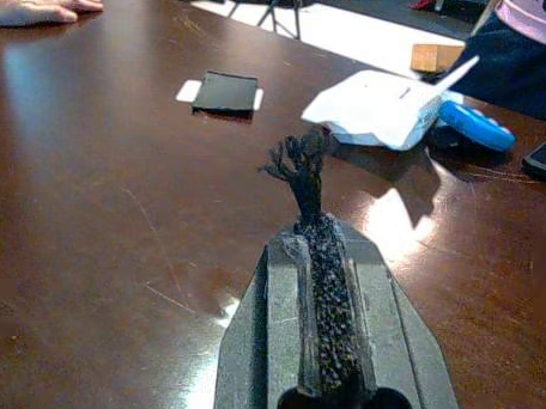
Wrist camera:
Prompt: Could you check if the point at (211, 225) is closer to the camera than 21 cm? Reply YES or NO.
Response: NO

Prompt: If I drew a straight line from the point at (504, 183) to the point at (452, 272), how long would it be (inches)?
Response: 5 in

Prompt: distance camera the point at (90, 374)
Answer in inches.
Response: 8 in

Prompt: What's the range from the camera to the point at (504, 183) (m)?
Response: 0.39 m

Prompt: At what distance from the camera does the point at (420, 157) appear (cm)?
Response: 41 cm

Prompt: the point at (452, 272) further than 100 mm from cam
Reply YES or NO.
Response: YES

